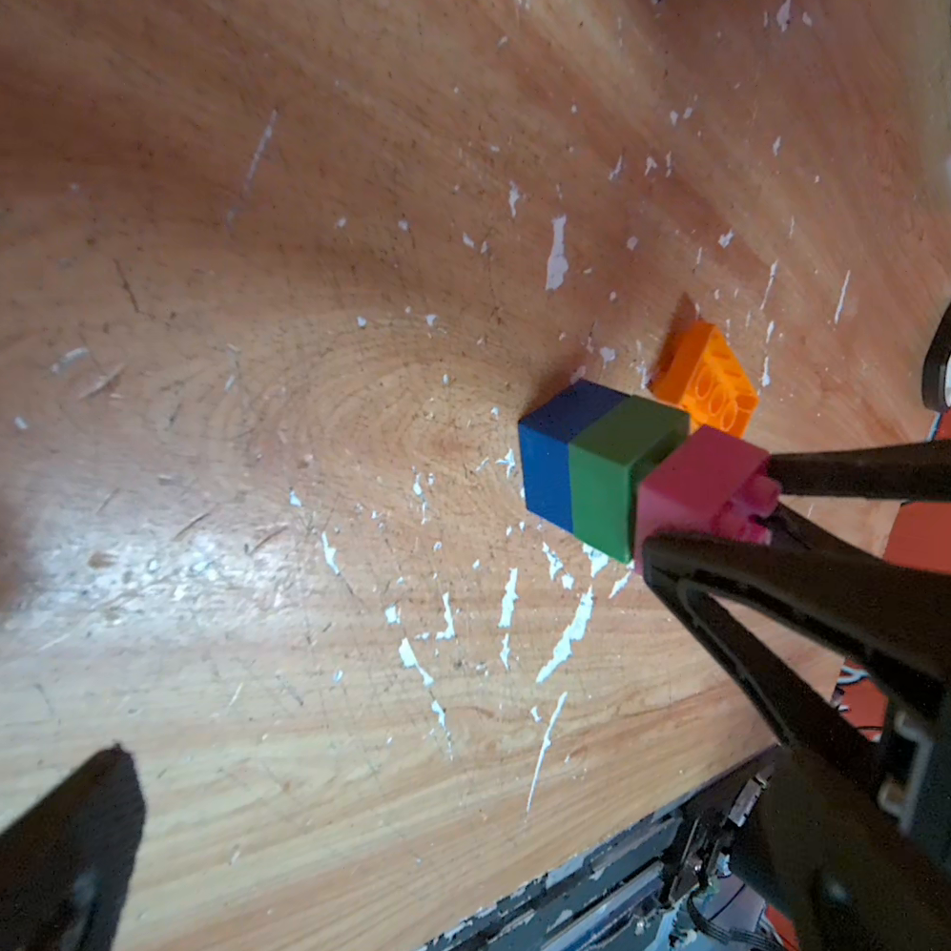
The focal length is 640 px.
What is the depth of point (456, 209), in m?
0.154
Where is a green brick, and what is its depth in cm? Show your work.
Position in the image: (614, 453)
Endpoints: (582, 541), (647, 399)
Size in pixels = √((647 − 582)² + (541 − 399)²) = 156 px
Actual size ≈ 4.3 cm
Depth = focal length × actual size ÷ size in pixels = 640 × 4.3 ÷ 156 = 17.6 cm
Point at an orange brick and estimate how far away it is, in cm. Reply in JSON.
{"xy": [703, 382], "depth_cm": 24.0}
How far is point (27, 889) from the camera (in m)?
0.074
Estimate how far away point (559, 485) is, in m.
0.185
